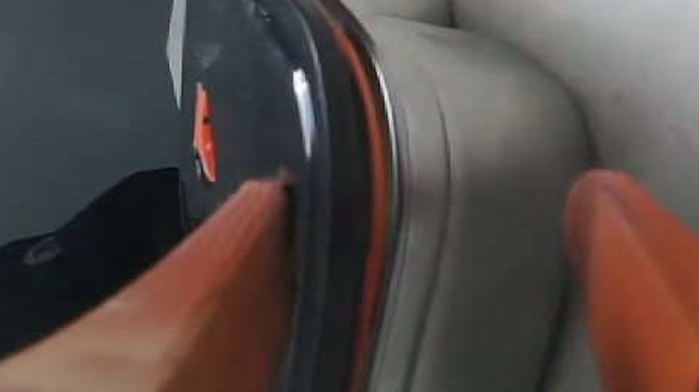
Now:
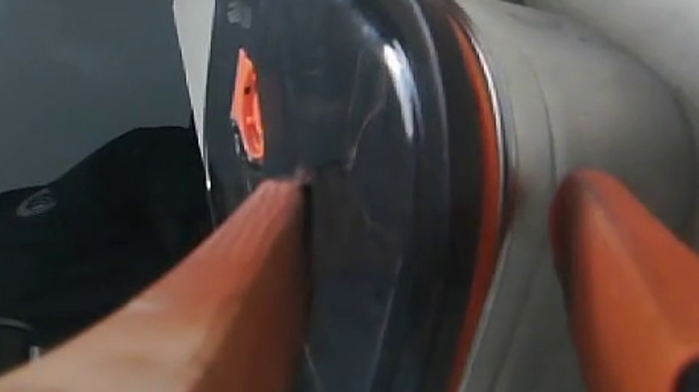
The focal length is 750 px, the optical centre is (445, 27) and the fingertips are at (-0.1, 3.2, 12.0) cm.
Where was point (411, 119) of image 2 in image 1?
[312, 132]
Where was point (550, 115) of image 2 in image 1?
[446, 122]
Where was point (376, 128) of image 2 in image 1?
[287, 146]
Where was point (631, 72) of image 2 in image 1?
[532, 79]
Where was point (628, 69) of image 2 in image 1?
[530, 76]
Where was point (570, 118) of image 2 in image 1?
[466, 123]
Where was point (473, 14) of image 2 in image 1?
[379, 36]
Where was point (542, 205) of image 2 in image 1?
[438, 201]
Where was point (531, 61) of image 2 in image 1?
[431, 75]
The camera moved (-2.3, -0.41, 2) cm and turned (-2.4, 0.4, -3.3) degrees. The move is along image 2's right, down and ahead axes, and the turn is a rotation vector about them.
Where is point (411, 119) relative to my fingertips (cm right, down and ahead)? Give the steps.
In image 1: (312, 132)
Lens distortion: small
With the camera's turn undone = (312, 132) rotated by (2.4, -0.4, 3.3) degrees = (302, 92)
Shift in x = 302 - 411 = -109 px
Pixels from centre = 302 - 445 = -143 px
Depth = (focal length * move right - pixels from centre * move ahead) / shift = (750 * (-2.3) - (-143) * 2) / (-109) = (-1725 - (-286)) / (-109) = -1439 / (-109) = 13.2 cm
Right of the camera = (x - centre x) * depth / focal length = (411 - 445) * 13.2 / 750 = -0.6 cm
Down from the camera = (y - centre y) * depth / focal length = (119 - 27) * 13.2 / 750 = 1.6 cm
Offset = (right, down, depth) - fingertips = (-0.6, 1.6, 13.2) - (-0.1, 3.2, 12.0) = (-0.5, -1.6, 1.2) cm
If I closed now, would that point be between the fingertips? no
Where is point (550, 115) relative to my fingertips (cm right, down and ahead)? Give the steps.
In image 1: (446, 122)
Lens distortion: small
With the camera's turn undone = (446, 122) rotated by (2.4, -0.4, 3.3) degrees = (436, 90)
Shift in x = 436 - 550 = -114 px
Pixels from centre = 436 - 445 = -9 px
Depth = (focal length * move right - pixels from centre * move ahead) / shift = (750 * (-2.3) - (-9) * 2) / (-114) = (-1725 - (-18)) / (-114) = -1707 / (-114) = 15.0 cm
Right of the camera = (x - centre x) * depth / focal length = (550 - 445) * 15.0 / 750 = 2.1 cm
Down from the camera = (y - centre y) * depth / focal length = (115 - 27) * 15.0 / 750 = 1.8 cm
Offset = (right, down, depth) - fingertips = (2.1, 1.8, 15.0) - (-0.1, 3.2, 12.0) = (2.2, -1.4, 3.0) cm
If I closed now, would that point be between the fingertips? no
